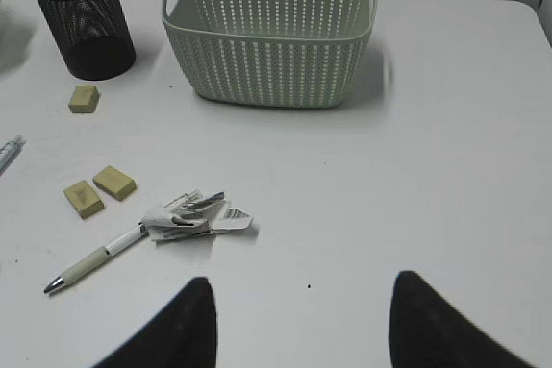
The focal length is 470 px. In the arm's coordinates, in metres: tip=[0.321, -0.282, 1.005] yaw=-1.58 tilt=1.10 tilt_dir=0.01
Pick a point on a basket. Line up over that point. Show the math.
Basket: at (269, 48)
Spot straight below the gripper: below the image
Gap right in the image ≈ -0.031 m
Gap up in the image ≈ 0.340 m
Image right, in the arm's axes = (cos(yaw), sin(yaw)) = (cos(-1.58), sin(-1.58)) = (-0.009, -1.000)
Image up, in the arm's axes = (-sin(yaw), cos(yaw)) = (1.000, -0.009)
Move = gap right · image right + gap up · image up = -0.031 · (-0.009, -1.000) + 0.340 · (1.000, -0.009) = (0.340, 0.028) m
Target = tip + move = (0.321, -0.282) + (0.340, 0.028) = (0.661, -0.254) m
Distance to move = √(0.340² + 0.028²) = 0.341 m
Already lined up (within 0.02 m)? 0.341 ≥ 0.02, so no
